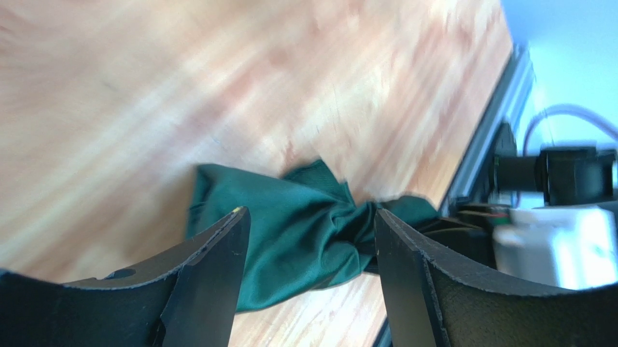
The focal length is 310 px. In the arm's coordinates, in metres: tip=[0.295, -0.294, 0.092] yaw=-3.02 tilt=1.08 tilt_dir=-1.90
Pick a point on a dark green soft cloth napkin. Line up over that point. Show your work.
Dark green soft cloth napkin: pixel (312, 248)
Where the gripper would land: (233, 207)
Offset right in the picture ≈ 0.052 m
Offset up in the picture ≈ -0.030 m
Picture right, in the arm's axes = (cos(yaw), sin(yaw)) = (cos(-3.02), sin(-3.02)) = (-0.993, -0.121)
Picture up, in the arm's axes = (-sin(yaw), cos(yaw)) = (0.121, -0.993)
Move = offset right · picture right + offset up · picture up = 0.052 · (-0.993, -0.121) + (-0.030) · (0.121, -0.993) = (-0.055, 0.023) m
New position = tip + move = (0.295, -0.294) + (-0.055, 0.023) = (0.240, -0.271) m
Length of the move = √((-0.055)² + 0.023²) = 0.060 m
Lined up before the move (within 0.02 m)? 0.060 ≥ 0.02, so no
